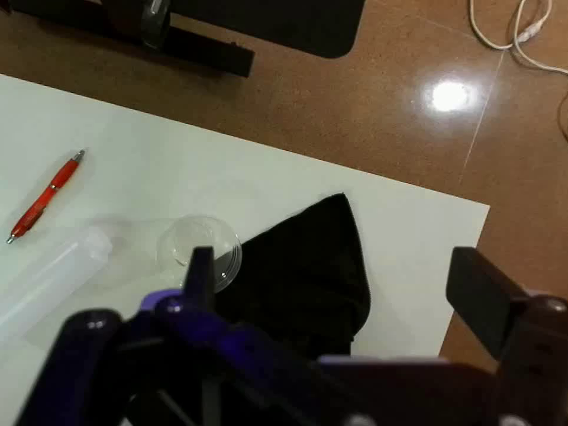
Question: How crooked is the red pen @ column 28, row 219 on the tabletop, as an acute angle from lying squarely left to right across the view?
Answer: 49 degrees

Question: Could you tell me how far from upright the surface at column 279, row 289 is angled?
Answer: 42 degrees

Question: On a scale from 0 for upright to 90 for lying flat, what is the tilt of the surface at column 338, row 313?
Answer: 72 degrees

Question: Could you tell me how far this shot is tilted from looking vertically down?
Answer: 21 degrees

